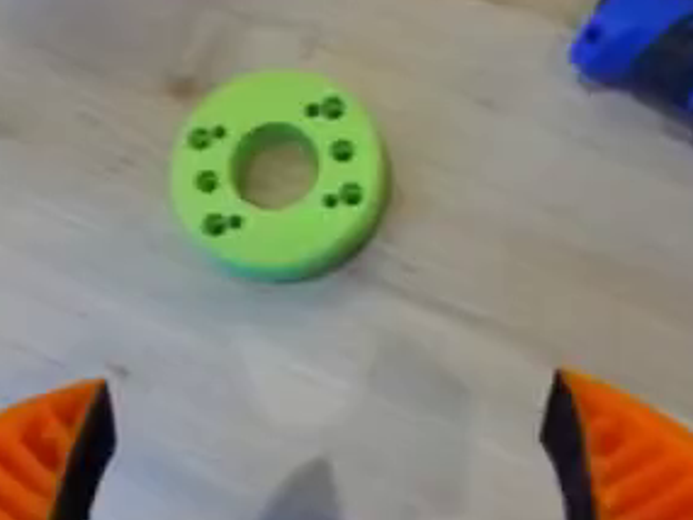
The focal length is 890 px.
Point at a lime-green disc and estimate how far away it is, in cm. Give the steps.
Location: (280, 105)
Opposite edges: (173, 176), (387, 176)
Size in pixels = 387 − 173 = 214 px
Physical size ≈ 8.9 cm
Depth = focal length × physical size / size in pixels = 890 × 8.9 / 214 = 37.0 cm
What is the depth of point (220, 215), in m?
0.37
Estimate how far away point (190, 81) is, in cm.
39.9
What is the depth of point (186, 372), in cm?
37.7
